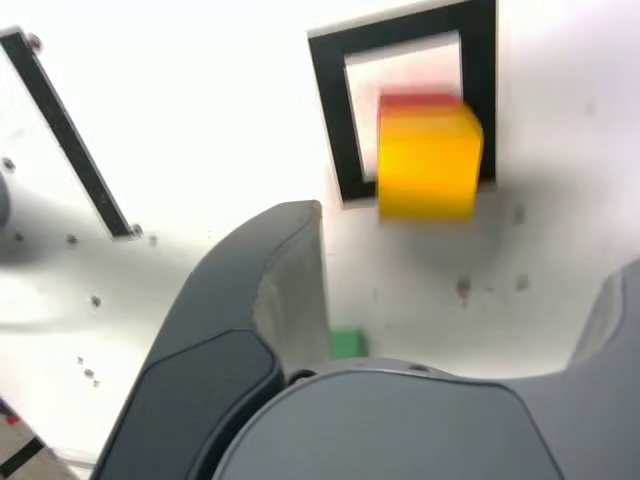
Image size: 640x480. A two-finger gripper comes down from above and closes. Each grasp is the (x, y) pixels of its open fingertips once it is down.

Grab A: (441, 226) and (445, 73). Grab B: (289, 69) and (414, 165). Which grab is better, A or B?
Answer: A

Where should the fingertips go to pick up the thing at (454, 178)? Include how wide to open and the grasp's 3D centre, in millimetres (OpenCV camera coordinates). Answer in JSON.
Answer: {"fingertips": [[356, 157], [488, 155]], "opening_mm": 65, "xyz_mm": [52, -43, 196]}

